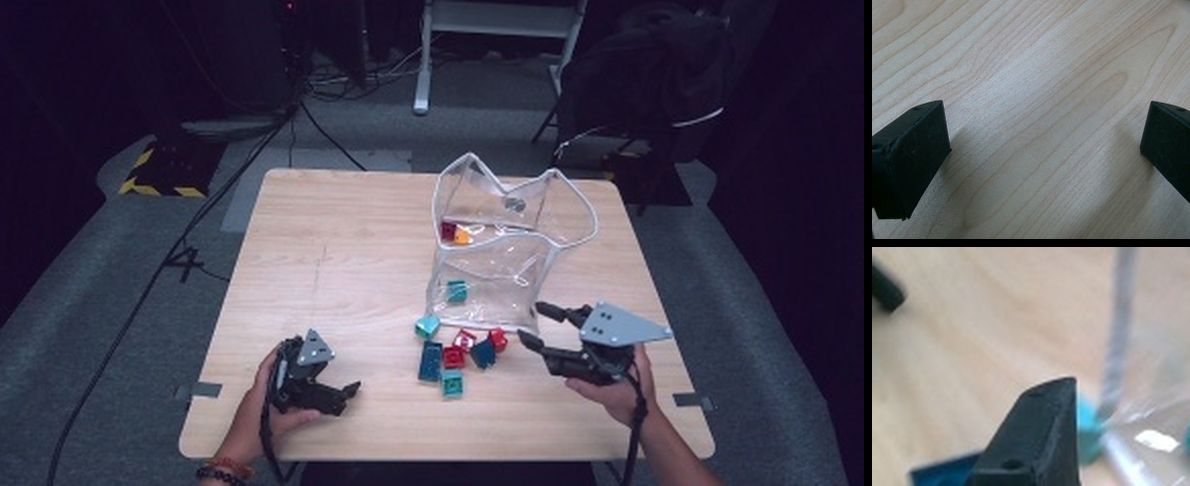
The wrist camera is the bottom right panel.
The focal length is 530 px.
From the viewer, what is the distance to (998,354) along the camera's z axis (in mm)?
384

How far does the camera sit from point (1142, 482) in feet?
0.933

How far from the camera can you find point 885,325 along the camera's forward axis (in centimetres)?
40.6

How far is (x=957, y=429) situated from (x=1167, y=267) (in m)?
0.159

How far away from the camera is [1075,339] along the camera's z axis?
1.303 ft

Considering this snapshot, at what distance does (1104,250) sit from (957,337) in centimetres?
19.1

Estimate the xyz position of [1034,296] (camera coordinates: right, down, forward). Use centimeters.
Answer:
(0.5, -5.7, 44.3)

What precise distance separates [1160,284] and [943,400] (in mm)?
161

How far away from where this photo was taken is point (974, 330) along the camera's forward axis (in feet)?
1.331

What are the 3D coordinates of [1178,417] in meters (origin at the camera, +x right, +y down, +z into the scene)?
(0.096, 0.033, 0.332)

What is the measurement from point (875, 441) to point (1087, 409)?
0.121 m

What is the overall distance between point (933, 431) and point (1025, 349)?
0.095m

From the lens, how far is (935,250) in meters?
0.495

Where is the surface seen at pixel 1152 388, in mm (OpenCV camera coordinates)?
(75, 13, 318)

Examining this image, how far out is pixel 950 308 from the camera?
427 millimetres

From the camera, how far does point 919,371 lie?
0.368 metres

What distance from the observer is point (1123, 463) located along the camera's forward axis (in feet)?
0.970

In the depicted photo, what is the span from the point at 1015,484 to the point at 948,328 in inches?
13.54
